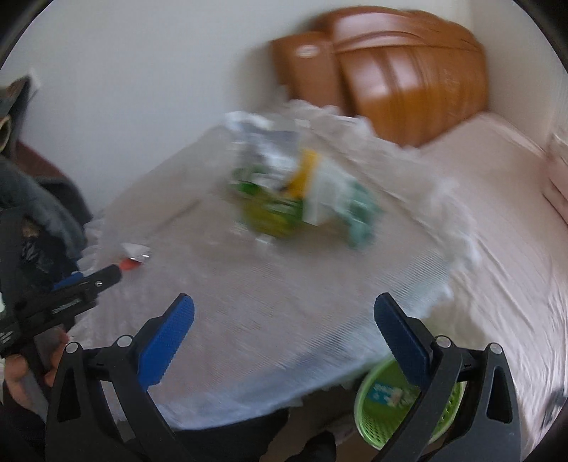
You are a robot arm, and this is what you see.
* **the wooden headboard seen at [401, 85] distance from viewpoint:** 51 cm
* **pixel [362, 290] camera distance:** 21 cm
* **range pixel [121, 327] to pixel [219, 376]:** 20 cm
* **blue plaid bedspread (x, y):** No blue plaid bedspread in view
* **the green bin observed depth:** 38 cm
